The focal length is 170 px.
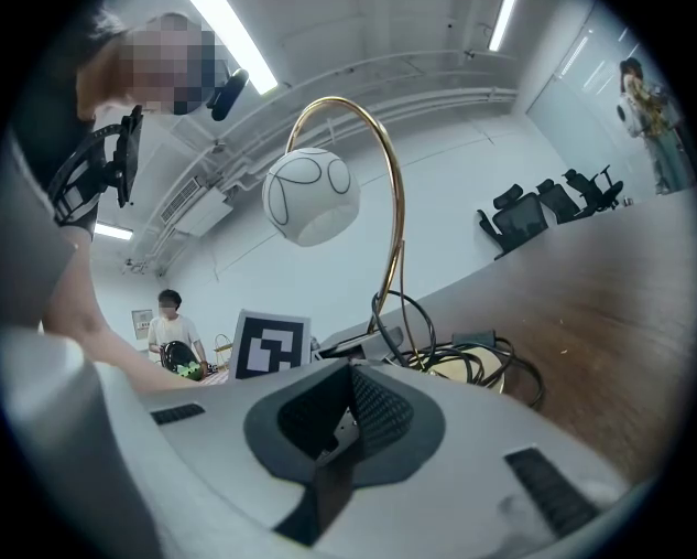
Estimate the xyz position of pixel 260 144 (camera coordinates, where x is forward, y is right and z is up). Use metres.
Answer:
(1.632, -1.134, 1.712)

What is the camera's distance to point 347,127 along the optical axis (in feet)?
5.110

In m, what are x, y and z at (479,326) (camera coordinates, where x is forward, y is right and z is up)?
(0.238, 0.227, -0.083)

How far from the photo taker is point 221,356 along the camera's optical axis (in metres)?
1.519

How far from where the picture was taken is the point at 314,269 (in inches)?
78.98

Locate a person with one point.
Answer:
(172,323)

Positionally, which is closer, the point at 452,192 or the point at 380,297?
the point at 380,297

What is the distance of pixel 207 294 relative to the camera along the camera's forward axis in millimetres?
2299

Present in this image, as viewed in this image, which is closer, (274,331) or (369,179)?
(274,331)

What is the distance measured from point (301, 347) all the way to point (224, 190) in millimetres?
2500

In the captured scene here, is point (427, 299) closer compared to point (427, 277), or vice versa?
point (427, 299)

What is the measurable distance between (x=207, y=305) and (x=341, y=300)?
2315 millimetres

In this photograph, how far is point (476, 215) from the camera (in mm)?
1674

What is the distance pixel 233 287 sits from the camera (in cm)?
220.5

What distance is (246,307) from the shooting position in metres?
2.156

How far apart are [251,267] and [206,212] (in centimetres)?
103.3

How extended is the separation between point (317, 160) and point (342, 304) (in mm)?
1830

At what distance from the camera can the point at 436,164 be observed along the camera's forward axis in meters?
1.780
